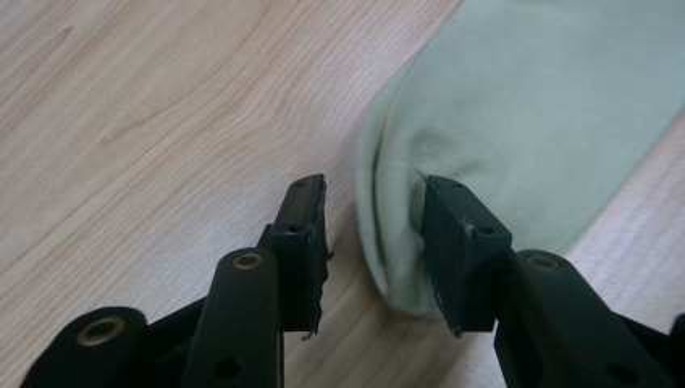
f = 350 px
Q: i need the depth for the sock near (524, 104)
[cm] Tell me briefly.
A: About 11.6 centimeters.
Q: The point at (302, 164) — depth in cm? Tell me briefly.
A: 12.5 centimeters from the camera.
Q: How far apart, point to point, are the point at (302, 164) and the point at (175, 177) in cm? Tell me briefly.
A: Just about 4.8 centimeters.
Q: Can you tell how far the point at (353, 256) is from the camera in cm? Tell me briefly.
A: Approximately 11.5 centimeters.
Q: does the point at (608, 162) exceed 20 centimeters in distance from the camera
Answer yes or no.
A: No
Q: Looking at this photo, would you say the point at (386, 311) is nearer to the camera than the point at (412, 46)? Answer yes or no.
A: Yes
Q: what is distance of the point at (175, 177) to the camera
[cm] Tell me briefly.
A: It's about 13.0 centimeters away.
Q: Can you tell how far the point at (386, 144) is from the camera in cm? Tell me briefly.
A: Roughly 10.0 centimeters.
